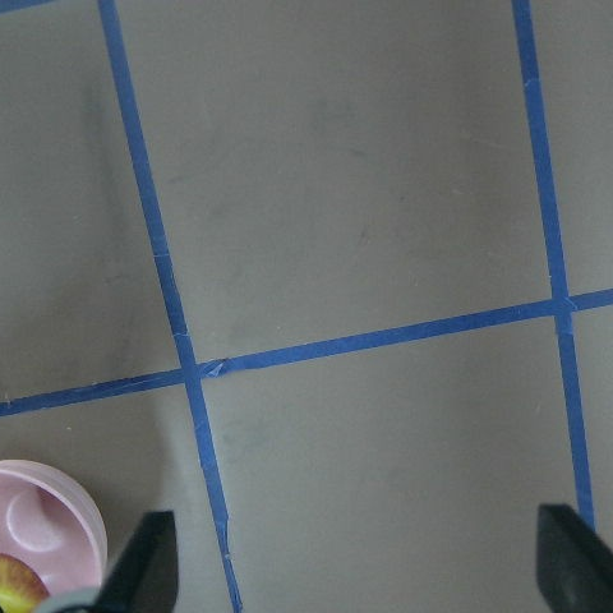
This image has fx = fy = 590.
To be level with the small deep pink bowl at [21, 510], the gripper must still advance 217 mm.
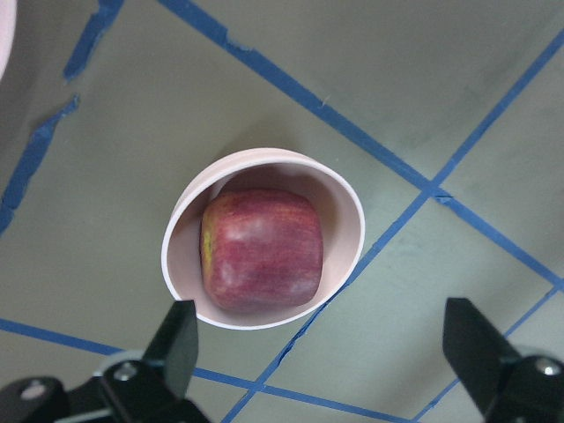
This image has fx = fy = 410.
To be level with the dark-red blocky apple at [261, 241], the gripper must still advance 64 mm.
